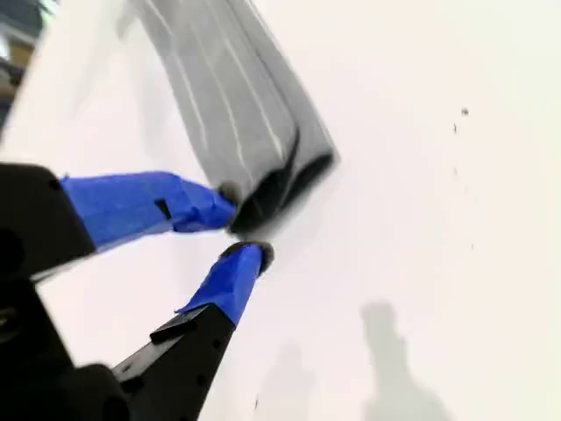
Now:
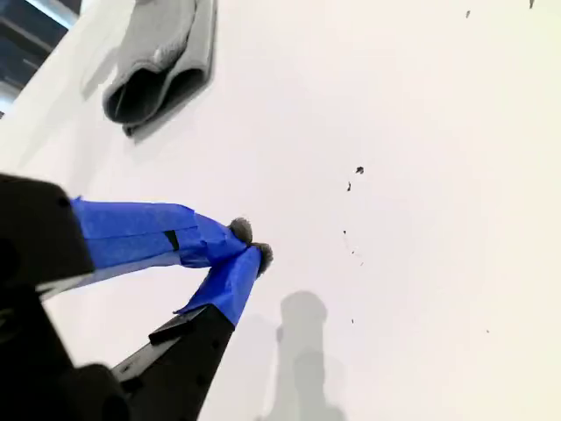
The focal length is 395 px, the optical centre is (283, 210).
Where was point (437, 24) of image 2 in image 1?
out of view
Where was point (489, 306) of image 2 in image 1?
out of view
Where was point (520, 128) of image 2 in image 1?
out of view
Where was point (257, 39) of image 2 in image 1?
out of view
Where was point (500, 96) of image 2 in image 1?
out of view
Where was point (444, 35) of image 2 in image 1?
out of view
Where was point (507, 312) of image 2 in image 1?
out of view
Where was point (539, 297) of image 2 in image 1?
out of view
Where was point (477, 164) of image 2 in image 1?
out of view
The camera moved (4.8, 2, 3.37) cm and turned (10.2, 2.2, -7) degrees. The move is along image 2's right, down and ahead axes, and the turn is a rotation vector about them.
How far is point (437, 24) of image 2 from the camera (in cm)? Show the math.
In image 1: out of view, so can't triangulate
Depth by eye ≈ 17.5 cm
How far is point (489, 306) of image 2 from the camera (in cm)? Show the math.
In image 1: out of view, so can't triangulate
Depth by eye ≈ 12.8 cm
